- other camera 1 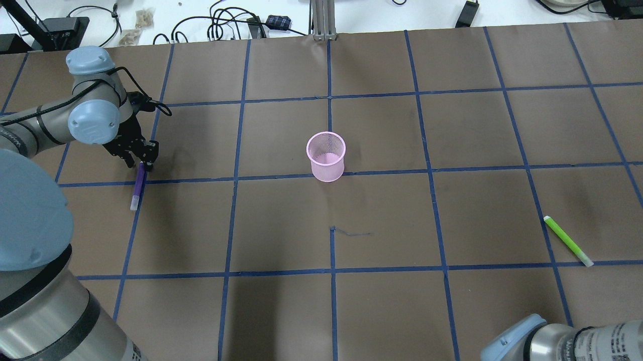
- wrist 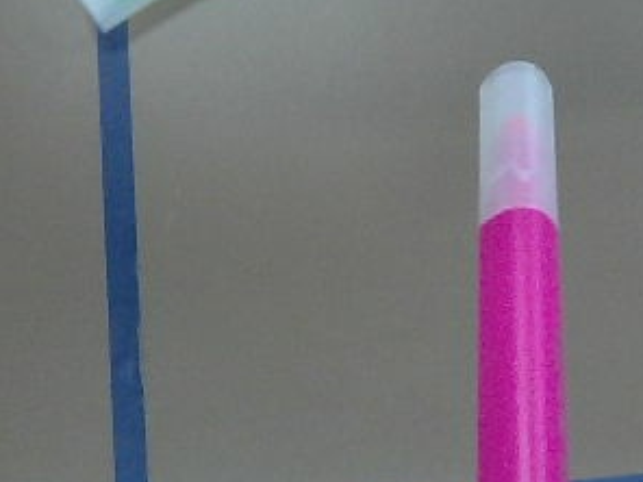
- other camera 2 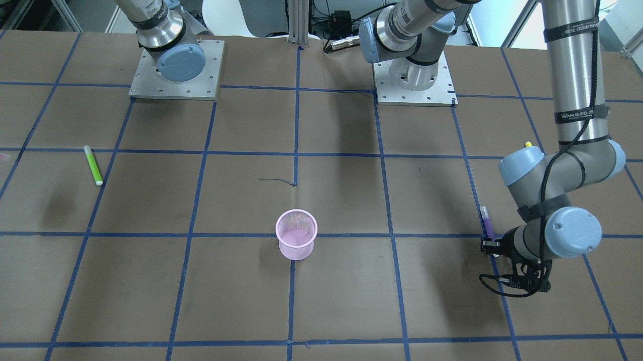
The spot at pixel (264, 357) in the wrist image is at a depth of 0.325 metres.
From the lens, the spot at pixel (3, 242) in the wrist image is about 0.336 metres away.
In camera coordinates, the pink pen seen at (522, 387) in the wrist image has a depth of 0.161 metres.
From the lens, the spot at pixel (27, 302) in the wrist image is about 0.332 metres away.
